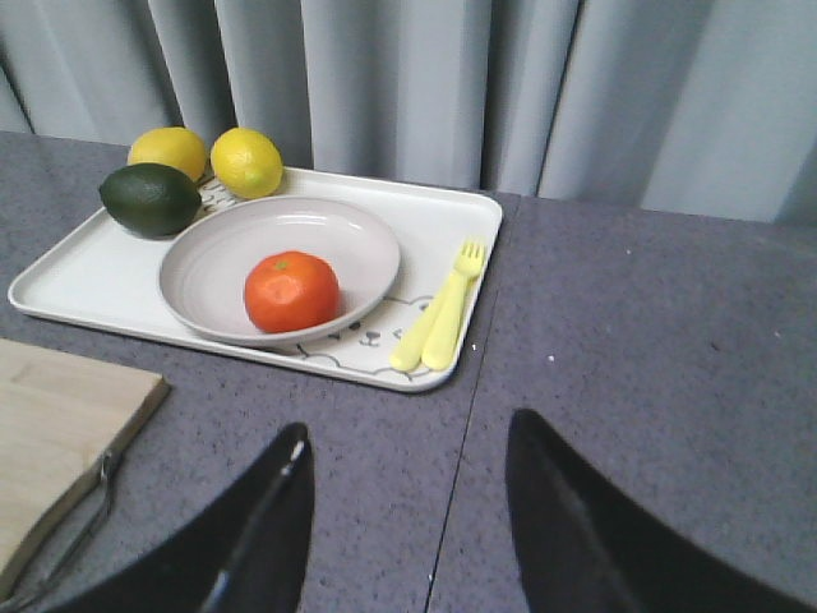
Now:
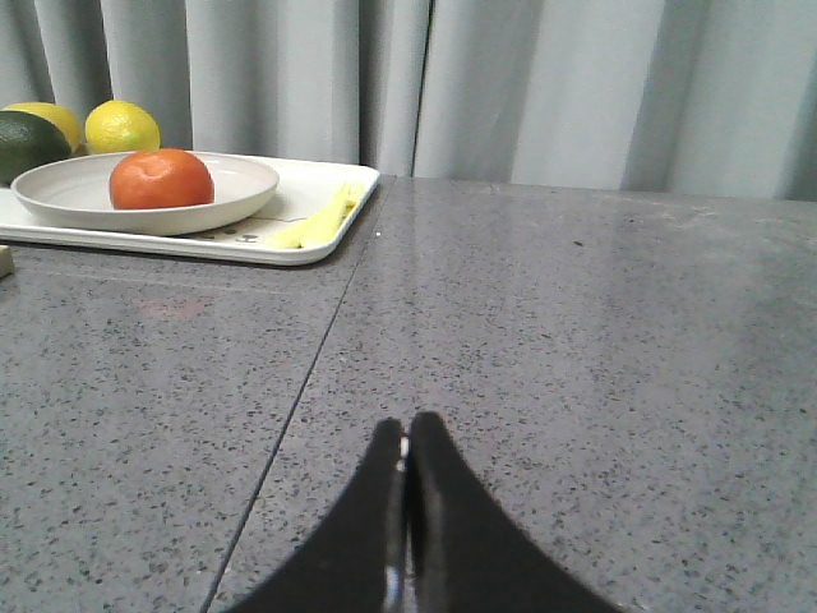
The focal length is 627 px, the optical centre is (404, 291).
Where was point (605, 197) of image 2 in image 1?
[756, 241]
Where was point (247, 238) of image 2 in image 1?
[370, 338]
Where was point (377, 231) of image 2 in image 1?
[497, 318]
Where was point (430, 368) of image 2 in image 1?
hidden
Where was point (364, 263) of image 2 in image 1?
[483, 382]
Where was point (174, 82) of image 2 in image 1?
[292, 83]
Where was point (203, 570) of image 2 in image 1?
out of view
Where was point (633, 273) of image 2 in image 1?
[771, 411]
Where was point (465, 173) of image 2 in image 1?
[595, 189]
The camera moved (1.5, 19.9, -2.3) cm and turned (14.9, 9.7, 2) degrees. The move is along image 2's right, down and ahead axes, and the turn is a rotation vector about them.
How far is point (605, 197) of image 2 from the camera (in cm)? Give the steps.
In image 1: (756, 241)
Lens distortion: small
Corrected for the turn = (756, 241) rotated by (-14.9, -9.7, -2) degrees = (631, 394)
Parallax in y = 394 − 197 = 197 px
Pixels from centre = 394 − 291 = 103 px
Depth = (focal length × move down − pixels from centre × move ahead) / parallax = (627 × 19.9 − 103 × (-2.3)) / 197 = (12477.3 − (-236.9)) / 197 = 12714.2 / 197 = 64.5 cm
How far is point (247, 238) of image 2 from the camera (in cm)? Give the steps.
In image 1: (370, 338)
Lens distortion: small
Corrected for the turn = (370, 338) rotated by (-14.9, -9.7, -2) degrees = (261, 516)
Parallax in y = 516 − 238 = 278 px
Pixels from centre = 516 − 291 = 225 px
Depth = (focal length × move down − pixels from centre × move ahead) / parallax = (627 × 19.9 − 225 × (-2.3)) / 278 = (12477.3 − (-517.5)) / 278 = 12994.8 / 278 = 46.7 cm
